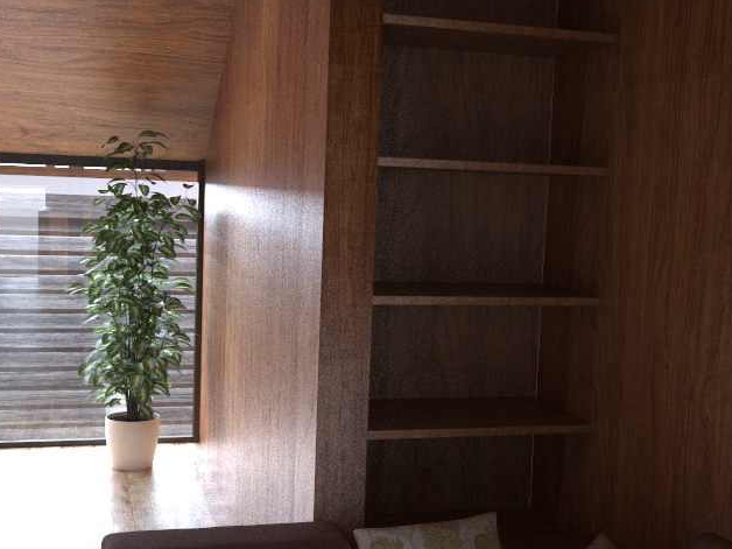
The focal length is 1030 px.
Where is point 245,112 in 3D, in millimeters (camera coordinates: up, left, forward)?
(652, 486, 4192)

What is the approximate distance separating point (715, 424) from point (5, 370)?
4.10 metres

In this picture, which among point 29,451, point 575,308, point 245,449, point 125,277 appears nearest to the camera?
point 575,308

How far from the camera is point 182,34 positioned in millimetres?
4671

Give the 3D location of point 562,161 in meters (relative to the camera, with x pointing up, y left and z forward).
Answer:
(0.36, -0.62, 3.28)

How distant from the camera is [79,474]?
506 cm

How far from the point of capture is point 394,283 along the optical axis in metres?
3.20

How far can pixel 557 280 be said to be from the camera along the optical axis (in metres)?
3.30

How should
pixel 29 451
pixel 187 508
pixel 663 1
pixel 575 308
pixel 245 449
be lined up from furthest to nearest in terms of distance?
pixel 29 451 → pixel 187 508 → pixel 245 449 → pixel 575 308 → pixel 663 1

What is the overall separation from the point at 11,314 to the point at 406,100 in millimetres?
3093

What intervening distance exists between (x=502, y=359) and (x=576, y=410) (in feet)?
1.12

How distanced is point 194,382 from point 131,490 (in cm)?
101

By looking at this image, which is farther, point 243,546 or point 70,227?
point 70,227

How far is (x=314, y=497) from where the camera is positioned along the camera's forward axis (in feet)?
9.32

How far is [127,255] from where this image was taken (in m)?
5.07

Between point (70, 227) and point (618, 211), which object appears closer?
point (618, 211)

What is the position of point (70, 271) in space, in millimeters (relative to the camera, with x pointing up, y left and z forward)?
(18, 1569, 5536)

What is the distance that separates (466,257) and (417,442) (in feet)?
2.04

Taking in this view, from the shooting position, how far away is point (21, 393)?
18.1 feet

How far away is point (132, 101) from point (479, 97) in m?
2.36

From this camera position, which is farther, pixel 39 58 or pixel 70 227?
pixel 70 227

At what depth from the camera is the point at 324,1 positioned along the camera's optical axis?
279cm

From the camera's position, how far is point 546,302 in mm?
2964
